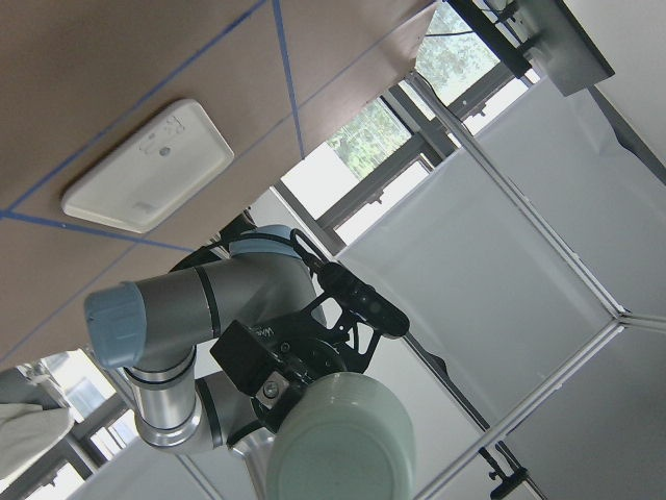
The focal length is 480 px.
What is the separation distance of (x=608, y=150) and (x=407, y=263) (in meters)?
1.308

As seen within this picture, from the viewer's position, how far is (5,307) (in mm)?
757

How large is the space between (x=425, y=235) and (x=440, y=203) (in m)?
0.197

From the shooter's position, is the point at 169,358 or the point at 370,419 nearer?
the point at 370,419

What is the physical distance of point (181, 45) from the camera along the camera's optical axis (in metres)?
0.518

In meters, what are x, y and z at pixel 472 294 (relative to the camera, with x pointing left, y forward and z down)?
(-0.765, 2.645, 0.231)

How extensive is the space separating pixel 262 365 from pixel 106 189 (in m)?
0.465

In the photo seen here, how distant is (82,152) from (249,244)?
0.229m

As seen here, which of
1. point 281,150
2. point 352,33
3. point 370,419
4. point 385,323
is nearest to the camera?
point 370,419

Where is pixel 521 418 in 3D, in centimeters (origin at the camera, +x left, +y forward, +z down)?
(-51.3, 131.3, 45.2)

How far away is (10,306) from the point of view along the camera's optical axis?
30.15 inches

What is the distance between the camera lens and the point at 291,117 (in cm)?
95.7

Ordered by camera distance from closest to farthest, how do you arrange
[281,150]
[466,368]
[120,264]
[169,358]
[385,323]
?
[385,323] < [169,358] < [120,264] < [281,150] < [466,368]

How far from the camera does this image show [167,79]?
0.553 meters

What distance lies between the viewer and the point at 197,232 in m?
1.177

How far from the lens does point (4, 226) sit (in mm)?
568

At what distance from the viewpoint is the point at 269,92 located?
0.781m

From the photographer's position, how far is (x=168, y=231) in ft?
3.313

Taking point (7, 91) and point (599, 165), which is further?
point (599, 165)

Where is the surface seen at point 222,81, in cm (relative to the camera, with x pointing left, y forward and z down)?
(14.9, 64.9, -22.9)

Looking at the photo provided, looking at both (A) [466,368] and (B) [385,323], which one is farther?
(A) [466,368]

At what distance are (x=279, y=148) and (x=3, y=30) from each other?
29.24 inches

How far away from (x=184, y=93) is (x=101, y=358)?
343 mm
